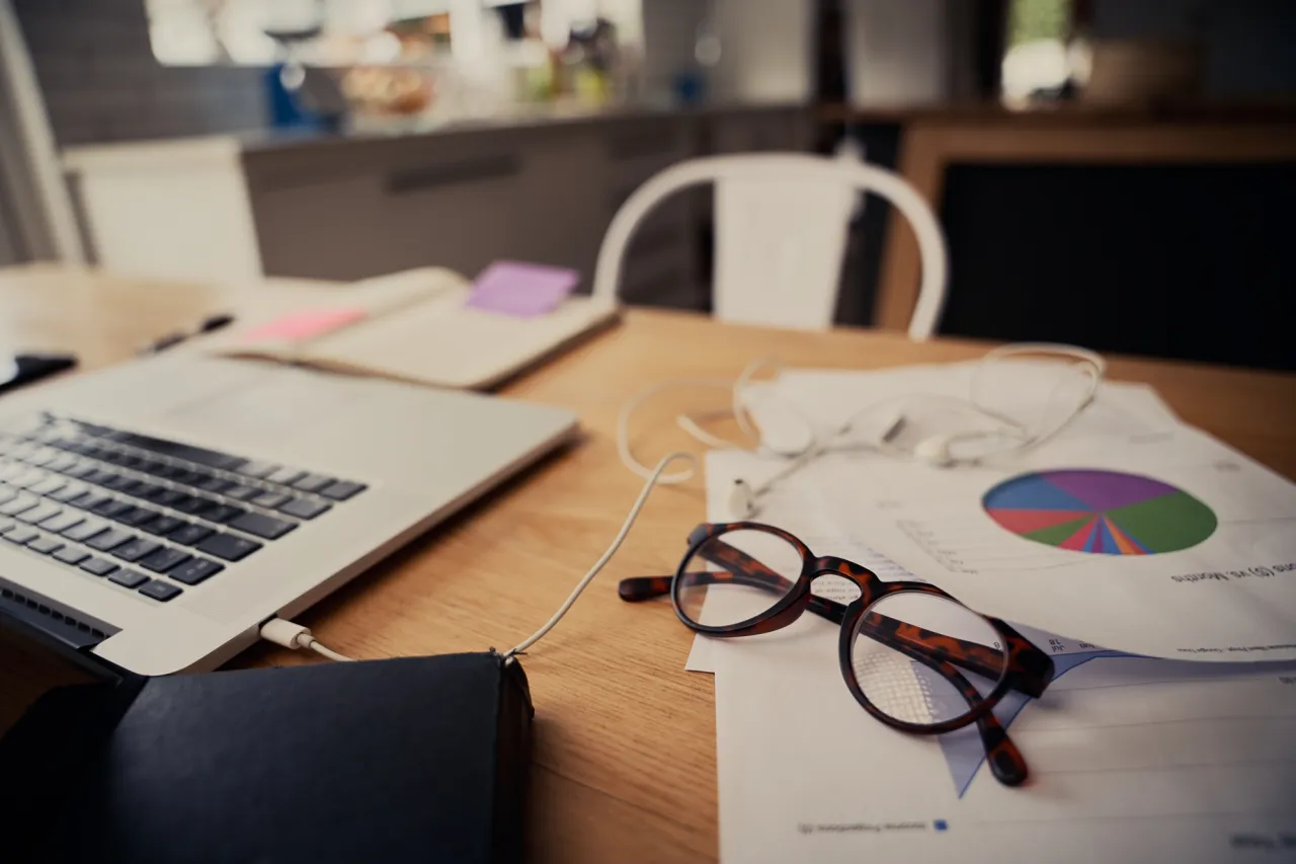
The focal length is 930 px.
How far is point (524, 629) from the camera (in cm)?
31.8
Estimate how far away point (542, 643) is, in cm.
31.2
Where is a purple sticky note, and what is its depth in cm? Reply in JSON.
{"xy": [521, 288], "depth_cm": 63.2}
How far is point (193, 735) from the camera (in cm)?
25.4
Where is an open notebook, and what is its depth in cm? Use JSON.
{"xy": [417, 333], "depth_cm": 56.7}
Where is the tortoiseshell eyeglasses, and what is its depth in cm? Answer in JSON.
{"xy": [879, 631], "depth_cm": 29.7}
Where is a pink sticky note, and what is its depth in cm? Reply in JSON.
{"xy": [305, 324], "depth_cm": 56.6}
